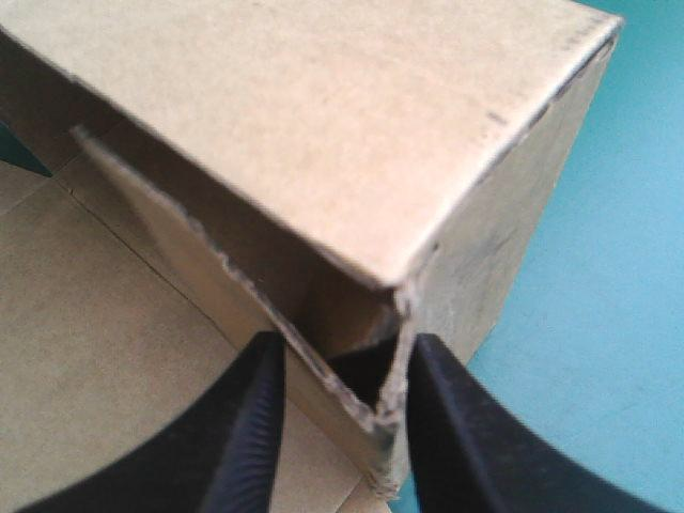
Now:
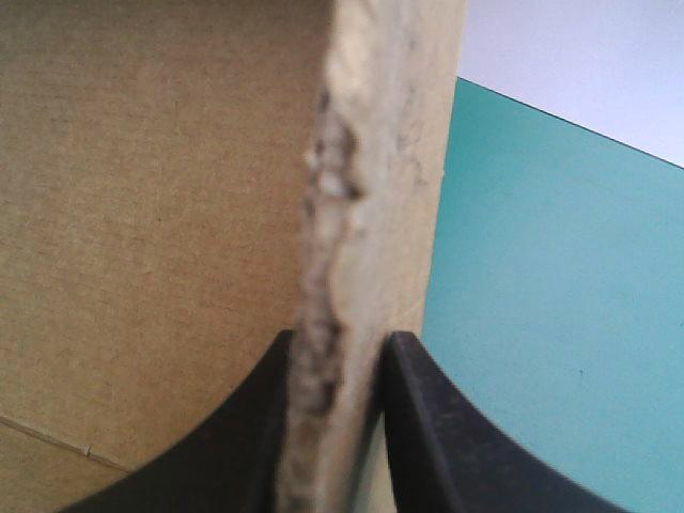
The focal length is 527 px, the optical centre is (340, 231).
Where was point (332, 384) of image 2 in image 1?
moved
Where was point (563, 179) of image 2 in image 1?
out of view
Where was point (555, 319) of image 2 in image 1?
out of view
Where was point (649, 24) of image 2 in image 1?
out of view
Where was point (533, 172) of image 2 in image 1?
out of view
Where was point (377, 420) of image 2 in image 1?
moved
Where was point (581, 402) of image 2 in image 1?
out of view
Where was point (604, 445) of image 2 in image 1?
out of view
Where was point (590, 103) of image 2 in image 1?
out of view
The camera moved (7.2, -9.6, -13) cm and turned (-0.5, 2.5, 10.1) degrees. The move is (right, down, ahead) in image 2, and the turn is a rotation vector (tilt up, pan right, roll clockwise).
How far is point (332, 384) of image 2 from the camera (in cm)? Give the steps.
Match in image 1: it moved, so can't triangulate
Depth by eye ≈ 9.1 cm
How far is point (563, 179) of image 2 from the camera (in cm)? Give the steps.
Match in image 1: out of view, so can't triangulate
Depth by eye ≈ 47.1 cm
